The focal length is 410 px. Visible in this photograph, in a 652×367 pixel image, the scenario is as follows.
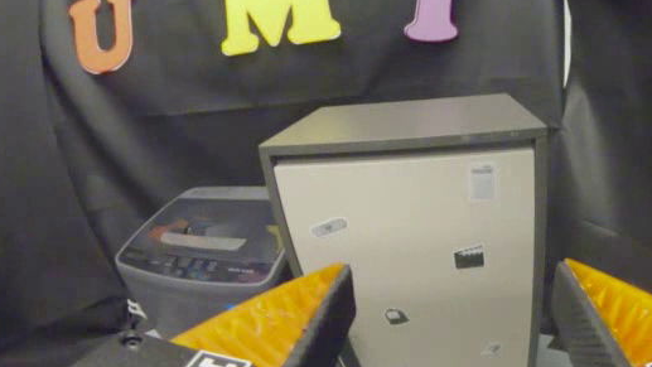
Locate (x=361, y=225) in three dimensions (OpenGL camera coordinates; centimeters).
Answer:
(3.0, -4.2, -36.3)

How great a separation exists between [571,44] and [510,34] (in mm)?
137

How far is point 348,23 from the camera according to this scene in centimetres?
60.5

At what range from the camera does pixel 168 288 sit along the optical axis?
1.573 ft

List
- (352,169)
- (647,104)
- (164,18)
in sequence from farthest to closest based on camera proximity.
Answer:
1. (164,18)
2. (647,104)
3. (352,169)

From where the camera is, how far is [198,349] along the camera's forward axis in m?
0.097

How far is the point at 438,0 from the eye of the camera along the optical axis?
22.07 inches

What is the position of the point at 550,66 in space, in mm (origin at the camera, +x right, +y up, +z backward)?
(365, 218, -568)

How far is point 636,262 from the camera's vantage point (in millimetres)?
563

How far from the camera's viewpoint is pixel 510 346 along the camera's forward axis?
0.394 metres

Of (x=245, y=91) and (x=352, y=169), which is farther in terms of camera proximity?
(x=245, y=91)

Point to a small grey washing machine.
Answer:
[203,257]

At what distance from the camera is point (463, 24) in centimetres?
57.1

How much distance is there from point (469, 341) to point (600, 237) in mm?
439

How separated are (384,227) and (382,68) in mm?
371

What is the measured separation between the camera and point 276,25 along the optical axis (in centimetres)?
62.4

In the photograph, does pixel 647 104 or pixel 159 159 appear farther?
pixel 159 159

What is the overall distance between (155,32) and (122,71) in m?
0.120
